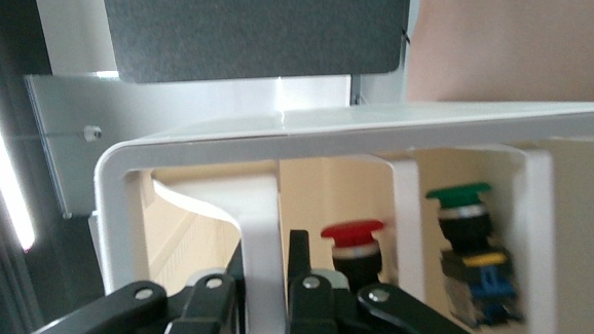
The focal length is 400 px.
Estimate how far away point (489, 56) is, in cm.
39.4
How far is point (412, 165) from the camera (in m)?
0.185
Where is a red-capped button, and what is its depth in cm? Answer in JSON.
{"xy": [351, 234], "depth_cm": 23.2}
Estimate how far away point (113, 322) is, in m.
0.098
